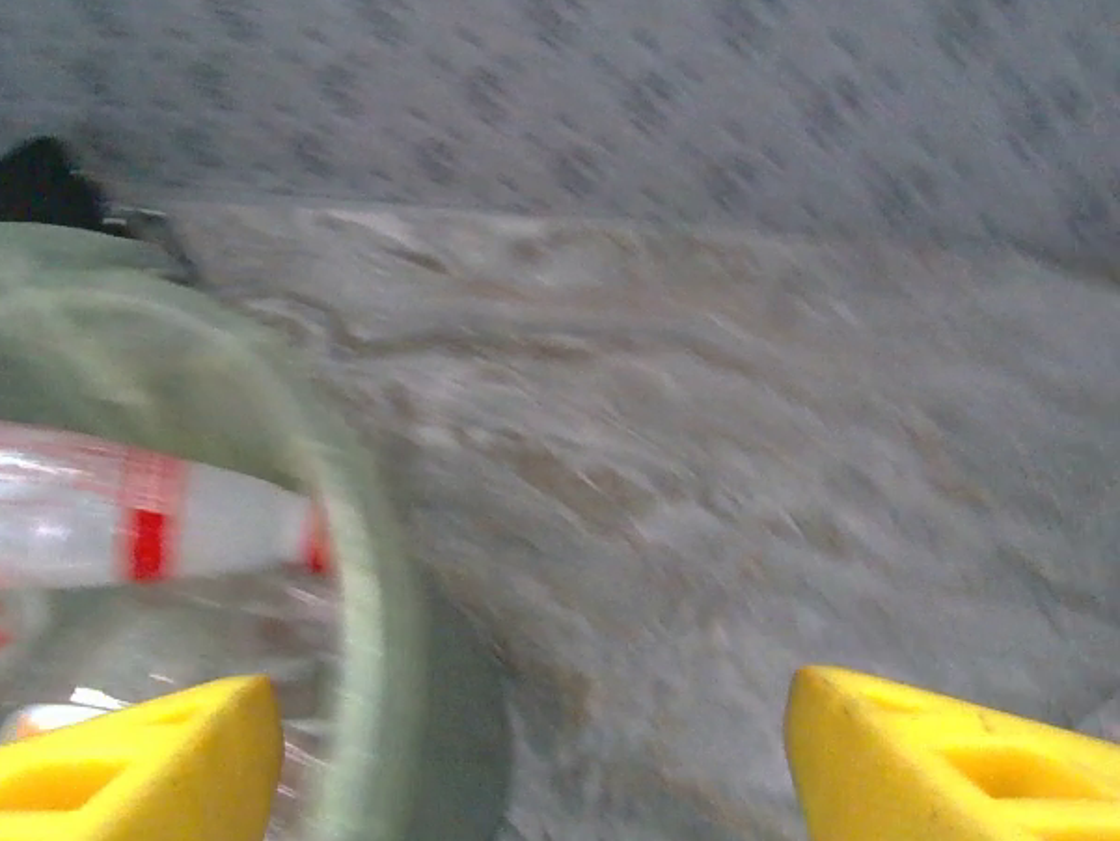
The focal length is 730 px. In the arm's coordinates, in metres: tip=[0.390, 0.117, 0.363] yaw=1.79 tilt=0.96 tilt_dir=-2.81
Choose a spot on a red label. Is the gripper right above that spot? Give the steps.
Red label: pixel (150, 543)
Spot straight below the gripper: (644, 804)
Offset right in the image ~ -0.140 m
Offset up in the image ~ 0.069 m
Image right, in the arm's axes = (cos(yaw), sin(yaw)) = (cos(1.79), sin(1.79)) = (-0.217, 0.976)
Image up, in the arm's axes = (-sin(yaw), cos(yaw)) = (-0.976, -0.217)
Move = offset right * image right + offset up * image up = -0.140 * (-0.217, 0.976) + 0.069 * (-0.976, -0.217) = (-0.037, -0.152) m
New position = tip + move = (0.390, 0.117) + (-0.037, -0.152) = (0.353, -0.035) m
Length of the move = sqrt((-0.037)**2 + (-0.152)**2) = 0.156 m
Lined up (within 0.02 m)? 0.156 >= 0.02, so no
